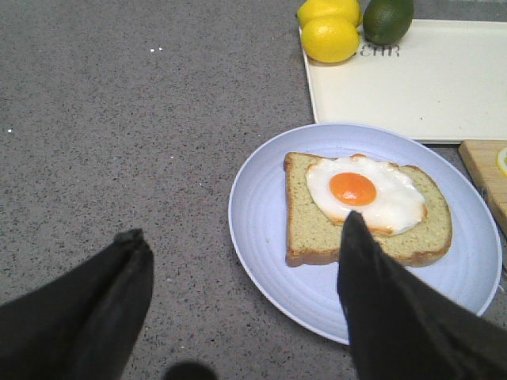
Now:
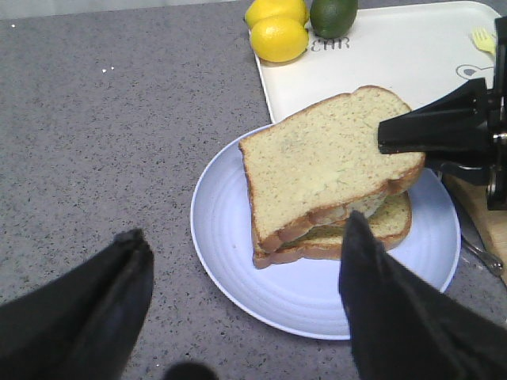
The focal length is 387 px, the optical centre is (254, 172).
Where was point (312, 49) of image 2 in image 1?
[361, 53]
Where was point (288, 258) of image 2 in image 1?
[321, 260]
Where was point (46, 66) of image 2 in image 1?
[96, 39]
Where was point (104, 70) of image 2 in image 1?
[152, 50]
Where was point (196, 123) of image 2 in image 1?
[238, 114]
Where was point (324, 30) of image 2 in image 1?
[376, 36]
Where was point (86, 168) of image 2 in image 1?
[128, 143]
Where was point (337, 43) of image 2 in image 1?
[387, 50]
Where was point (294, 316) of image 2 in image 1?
[322, 319]
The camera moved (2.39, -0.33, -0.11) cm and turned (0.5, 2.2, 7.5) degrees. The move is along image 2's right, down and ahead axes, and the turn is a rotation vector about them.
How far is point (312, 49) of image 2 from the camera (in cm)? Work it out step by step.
In image 1: (361, 53)
Lens distortion: small
With the camera's turn undone = (361, 53) rotated by (-0.5, -2.2, -7.5) degrees = (329, 46)
Parallax in x = 329 - 312 = 17 px
Pixels from centre = 329 - 254 = 75 px
Depth = (focal length × move right - pixels from centre × move ahead) / parallax = (387 × 2.39 - 75 × (-0.11)) / 17 = (924.93 - (-8.25)) / 17 = 933.18 / 17 = 54.9 cm
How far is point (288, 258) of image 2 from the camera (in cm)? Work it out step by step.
In image 1: (321, 260)
Lens distortion: small
With the camera's turn undone = (321, 260) rotated by (-0.5, -2.2, -7.5) degrees = (317, 254)
Parallax in x = 317 - 288 = 29 px
Pixels from centre = 317 - 254 = 63 px
Depth = (focal length × move right - pixels from centre × move ahead) / parallax = (387 × 2.39 - 63 × (-0.11)) / 29 = (924.93 - (-6.93)) / 29 = 931.86 / 29 = 32.1 cm
